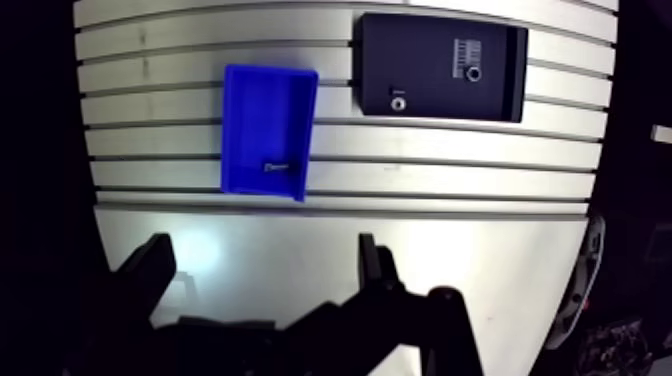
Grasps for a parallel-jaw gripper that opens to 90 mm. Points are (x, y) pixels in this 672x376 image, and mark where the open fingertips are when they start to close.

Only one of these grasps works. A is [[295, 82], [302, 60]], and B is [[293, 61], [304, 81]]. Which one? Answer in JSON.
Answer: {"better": "A", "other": "off_balance"}

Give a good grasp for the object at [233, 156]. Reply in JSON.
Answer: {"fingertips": [[217, 125], [248, 131]]}

